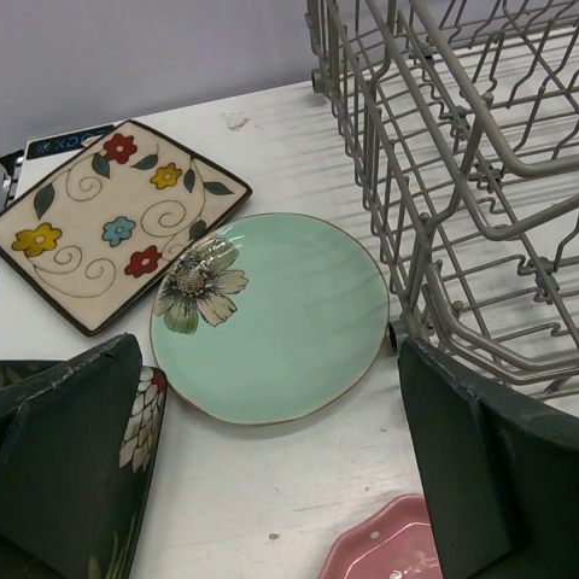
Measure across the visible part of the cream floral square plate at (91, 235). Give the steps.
Physical size ≈ 21.5 cm
Opposite edges: (34, 287), (187, 149)
Size in the image = √((187 − 34)² + (287 − 149)²) = 206 px
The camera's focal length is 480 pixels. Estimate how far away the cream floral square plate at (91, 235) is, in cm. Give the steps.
Distance = focal length × physical size ÷ size in the image = 480 × 21.5 ÷ 206 = 50.1 cm
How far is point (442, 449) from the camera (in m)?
0.108
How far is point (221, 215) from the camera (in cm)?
46.9
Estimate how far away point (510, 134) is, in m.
0.470
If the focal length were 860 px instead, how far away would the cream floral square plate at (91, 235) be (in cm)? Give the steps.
Distance = focal length × physical size ÷ size in the image = 860 × 21.5 ÷ 206 = 89.8 cm
